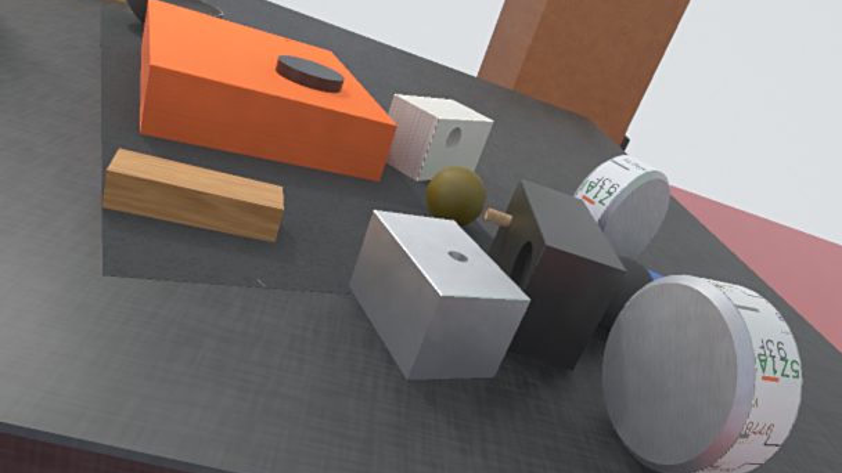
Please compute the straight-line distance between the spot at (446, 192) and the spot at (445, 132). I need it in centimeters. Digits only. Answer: 10.5
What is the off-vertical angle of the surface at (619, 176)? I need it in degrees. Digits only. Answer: 49
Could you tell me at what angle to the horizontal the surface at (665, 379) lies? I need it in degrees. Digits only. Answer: 90
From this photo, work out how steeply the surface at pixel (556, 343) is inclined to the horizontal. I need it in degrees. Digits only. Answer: 90
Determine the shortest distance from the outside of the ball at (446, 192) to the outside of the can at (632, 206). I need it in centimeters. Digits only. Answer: 6.0
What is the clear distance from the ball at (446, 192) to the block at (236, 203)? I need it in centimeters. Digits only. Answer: 11.4
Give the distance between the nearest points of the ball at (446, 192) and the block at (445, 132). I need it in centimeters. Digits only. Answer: 5.6
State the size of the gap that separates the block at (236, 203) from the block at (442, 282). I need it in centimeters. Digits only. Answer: 5.0
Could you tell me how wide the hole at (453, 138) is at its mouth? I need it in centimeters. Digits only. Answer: 2.0
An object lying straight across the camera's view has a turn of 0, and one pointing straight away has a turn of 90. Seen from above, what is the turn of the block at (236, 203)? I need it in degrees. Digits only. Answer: 12
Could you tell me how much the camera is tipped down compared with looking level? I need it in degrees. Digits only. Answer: 22
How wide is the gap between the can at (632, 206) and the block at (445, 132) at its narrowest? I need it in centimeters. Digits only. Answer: 12.3
